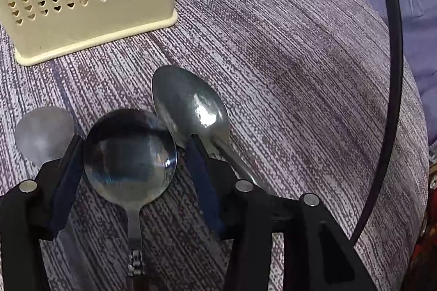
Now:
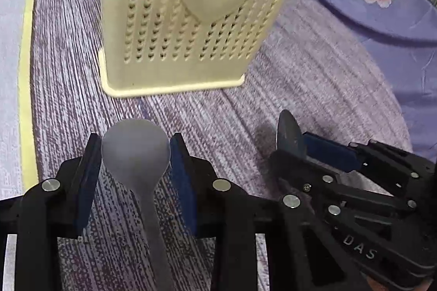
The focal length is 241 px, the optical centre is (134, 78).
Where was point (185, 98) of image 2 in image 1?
[103, 50]
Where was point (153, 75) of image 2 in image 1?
[57, 31]
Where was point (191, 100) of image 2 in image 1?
[110, 50]
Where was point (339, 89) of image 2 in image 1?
[308, 14]
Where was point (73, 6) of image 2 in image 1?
out of view
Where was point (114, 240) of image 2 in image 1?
hidden
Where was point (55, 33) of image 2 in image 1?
out of view
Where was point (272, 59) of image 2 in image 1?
out of view
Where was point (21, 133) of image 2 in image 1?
out of view
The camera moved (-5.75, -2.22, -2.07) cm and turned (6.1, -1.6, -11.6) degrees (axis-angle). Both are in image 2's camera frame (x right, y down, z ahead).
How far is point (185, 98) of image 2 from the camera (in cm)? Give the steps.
Match in image 1: (103, 50)
Lens distortion: small
Corrected for the turn = (103, 50) rotated by (-6.1, 1.6, 11.6) degrees = (114, 71)
Parallax in x = 114 - 185 = -71 px
Pixels from centre = 114 - 134 = -20 px
Depth = (focal length * move right - pixels from centre * move ahead) / parallax = (241 * (-5.75) - (-20) * (-2.07)) / (-71) = (-1385.75 - 41.4) / (-71) = -1427.15 / (-71) = 20.1 cm
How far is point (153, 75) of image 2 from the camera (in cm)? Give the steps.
Match in image 1: (57, 31)
Lens distortion: too large to triangulate
Estimated depth: about 18.3 cm
